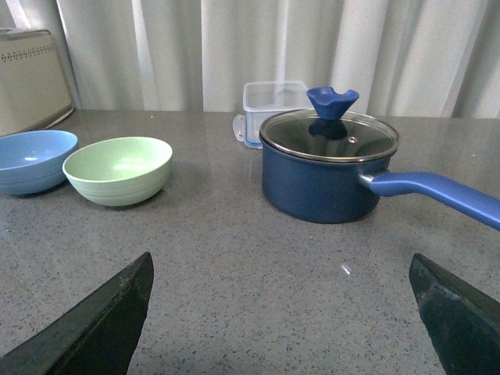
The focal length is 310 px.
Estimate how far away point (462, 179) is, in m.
0.48
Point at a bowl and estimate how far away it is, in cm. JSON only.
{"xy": [115, 172], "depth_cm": 46.2}
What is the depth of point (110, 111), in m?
0.77
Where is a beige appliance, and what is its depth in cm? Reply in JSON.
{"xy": [35, 99], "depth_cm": 63.3}
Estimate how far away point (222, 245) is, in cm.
34.3
